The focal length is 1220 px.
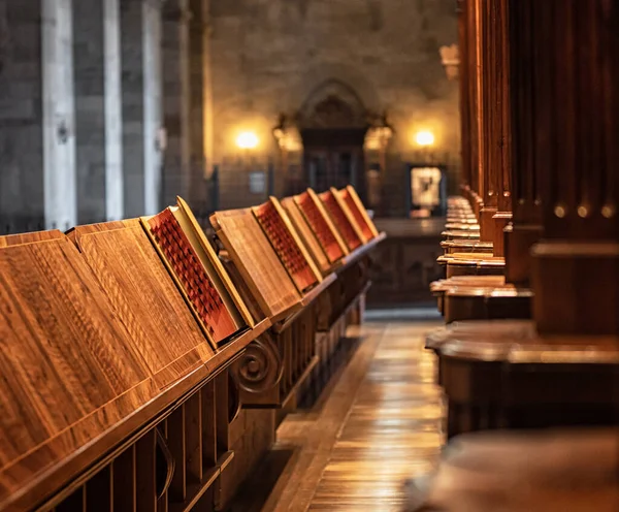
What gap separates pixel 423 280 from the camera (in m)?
18.4

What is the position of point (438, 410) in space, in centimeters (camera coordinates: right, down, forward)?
(86, 103, 815)

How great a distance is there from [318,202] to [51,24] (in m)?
7.84

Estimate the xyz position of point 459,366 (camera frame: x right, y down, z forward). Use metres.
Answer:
(0.27, 0.20, 2.22)

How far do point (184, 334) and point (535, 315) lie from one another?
175 centimetres

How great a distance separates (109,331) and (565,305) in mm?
1297

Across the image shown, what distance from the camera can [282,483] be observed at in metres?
6.05

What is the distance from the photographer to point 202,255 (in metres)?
4.83

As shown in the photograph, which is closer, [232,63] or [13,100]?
[13,100]

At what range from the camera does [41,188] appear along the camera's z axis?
16.1 meters

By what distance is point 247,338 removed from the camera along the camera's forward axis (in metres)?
4.85

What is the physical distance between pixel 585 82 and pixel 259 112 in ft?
80.2

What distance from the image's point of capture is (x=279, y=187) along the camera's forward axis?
26.7 m

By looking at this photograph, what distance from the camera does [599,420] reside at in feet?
6.96

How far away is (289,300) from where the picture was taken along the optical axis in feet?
20.2

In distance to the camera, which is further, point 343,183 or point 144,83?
point 343,183

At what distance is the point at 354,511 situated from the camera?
533 centimetres

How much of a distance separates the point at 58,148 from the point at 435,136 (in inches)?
448

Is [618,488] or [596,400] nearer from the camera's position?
[618,488]

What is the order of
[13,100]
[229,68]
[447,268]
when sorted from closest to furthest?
[447,268] → [13,100] → [229,68]

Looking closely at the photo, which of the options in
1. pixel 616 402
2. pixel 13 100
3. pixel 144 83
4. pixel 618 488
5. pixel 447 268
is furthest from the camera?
pixel 144 83

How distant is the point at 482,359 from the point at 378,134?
24.2 meters

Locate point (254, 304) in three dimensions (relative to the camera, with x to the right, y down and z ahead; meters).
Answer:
(-0.25, 0.22, 5.63)
